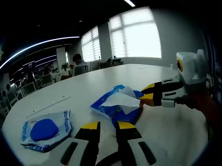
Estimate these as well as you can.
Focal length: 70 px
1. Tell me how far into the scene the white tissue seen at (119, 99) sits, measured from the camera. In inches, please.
5.9 in.
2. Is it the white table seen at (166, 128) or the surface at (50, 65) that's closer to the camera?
The white table seen at (166, 128).
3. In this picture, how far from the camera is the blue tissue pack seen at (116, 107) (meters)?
0.146 m.
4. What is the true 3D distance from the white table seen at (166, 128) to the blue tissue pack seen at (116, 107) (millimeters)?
140 mm.
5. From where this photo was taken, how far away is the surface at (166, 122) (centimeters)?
13.4 cm.
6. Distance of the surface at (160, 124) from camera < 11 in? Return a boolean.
True
